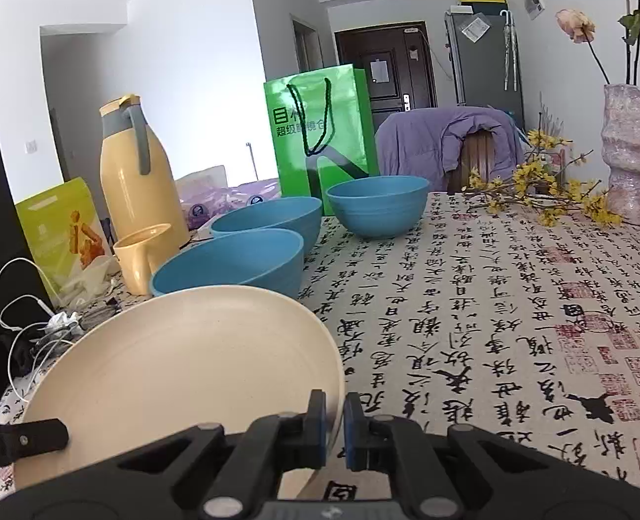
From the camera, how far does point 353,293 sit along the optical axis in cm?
38.5

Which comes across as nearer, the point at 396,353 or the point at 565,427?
the point at 565,427

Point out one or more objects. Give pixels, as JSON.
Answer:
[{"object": "vase", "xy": [635, 150]}]

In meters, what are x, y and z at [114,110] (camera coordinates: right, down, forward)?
(-0.373, -0.287, 0.556)

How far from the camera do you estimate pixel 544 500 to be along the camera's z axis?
1.77 inches

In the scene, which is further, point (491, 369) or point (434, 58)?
point (434, 58)

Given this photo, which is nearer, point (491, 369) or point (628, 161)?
point (491, 369)

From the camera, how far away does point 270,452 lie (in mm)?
73

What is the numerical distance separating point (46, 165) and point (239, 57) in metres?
1.75

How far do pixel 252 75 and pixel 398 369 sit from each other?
117.31 inches

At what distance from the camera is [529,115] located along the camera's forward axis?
2.39m

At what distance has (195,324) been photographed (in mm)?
227

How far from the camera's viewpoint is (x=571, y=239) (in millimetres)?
434

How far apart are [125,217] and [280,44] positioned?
3.01 meters

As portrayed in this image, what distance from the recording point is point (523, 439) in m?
0.17

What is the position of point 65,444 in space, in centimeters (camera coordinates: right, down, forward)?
(-14.5, 9.6, 15.0)

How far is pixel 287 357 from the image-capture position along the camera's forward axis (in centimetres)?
19.1

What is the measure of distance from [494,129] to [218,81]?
8.135 feet
